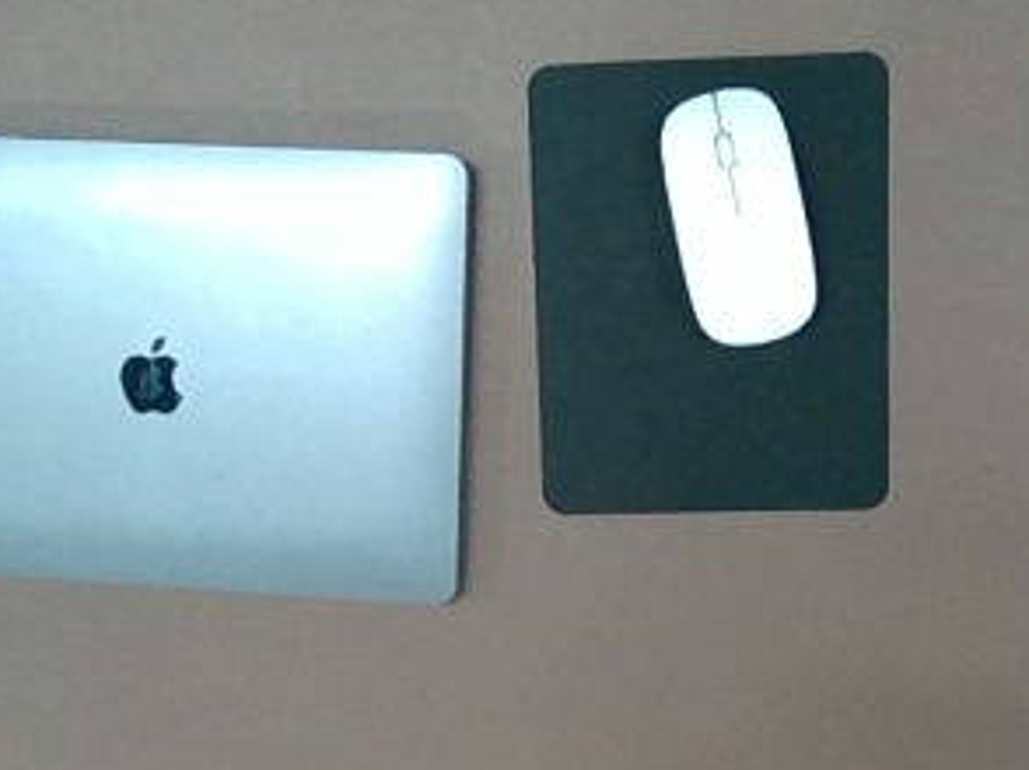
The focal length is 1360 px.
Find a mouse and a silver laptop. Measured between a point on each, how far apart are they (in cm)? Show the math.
Mouse: at (729, 155), depth ~ 59.9 cm
Silver laptop: at (152, 365), depth ~ 65.0 cm
Gap in the image plane ~ 28.7 cm
Depth gap = 65.0 - 59.9 = 5.1 cm
Straight-line distance = sqrt(gap in the image plane**2 + depth gap**2) = sqrt(28.7**2 + 5.1**2) = 29.1 cm
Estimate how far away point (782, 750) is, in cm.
66.9
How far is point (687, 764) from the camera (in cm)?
67.4
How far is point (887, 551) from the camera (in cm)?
64.9
